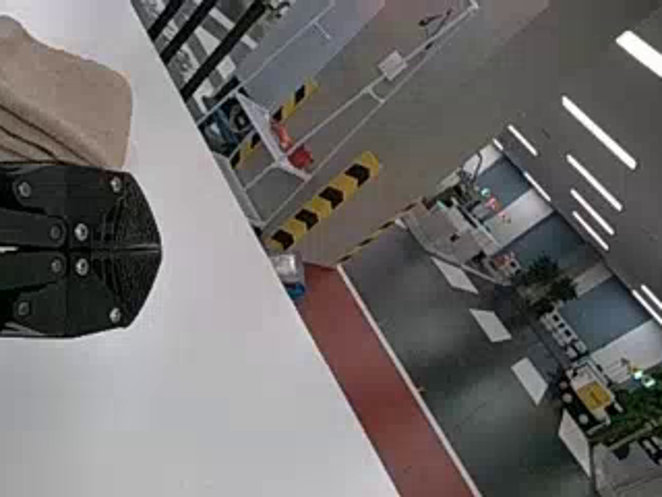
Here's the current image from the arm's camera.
[request] For this photo, is the point at (290, 309) or the point at (483, 328) closer to the camera? Tell me briefly.
[reply] The nearer one is the point at (290, 309).
[request] Report the depth value at the point at (261, 239). Tell me briefly.
[reply] 2.60 m.
[request] I want to know how far the point at (207, 379) is from the camera. Tell me briefly.
[reply] 0.40 m from the camera.
[request] Quick one: depth of the point at (609, 63)? Tell me briefly.
[reply] Somewhere near 4.25 m.
